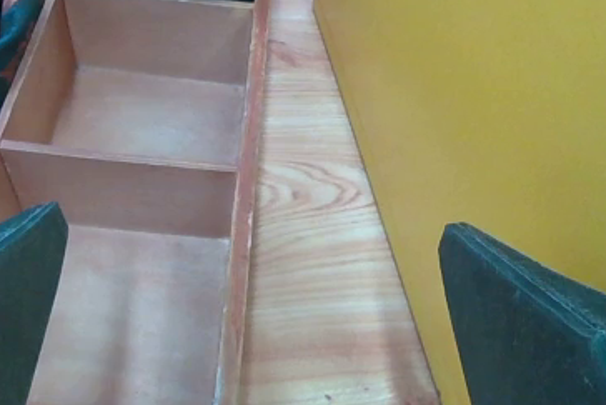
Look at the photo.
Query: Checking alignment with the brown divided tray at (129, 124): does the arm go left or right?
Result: I'd say left.
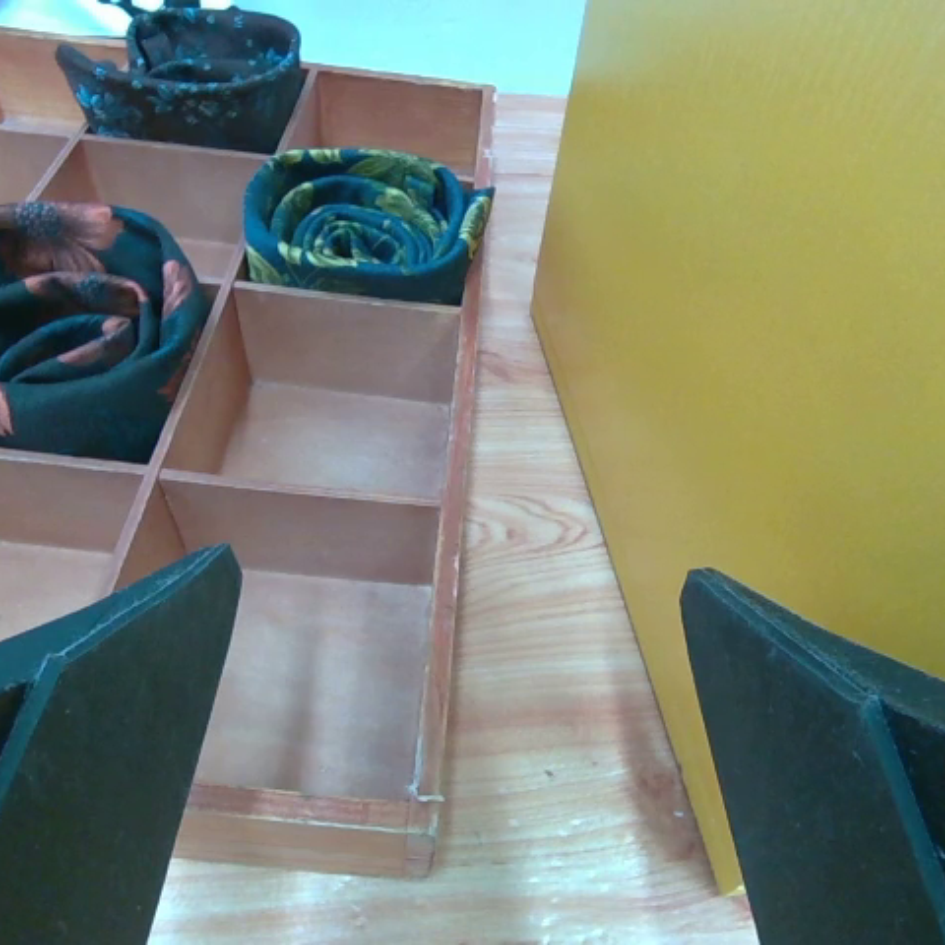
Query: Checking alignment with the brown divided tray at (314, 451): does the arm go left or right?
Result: I'd say left.
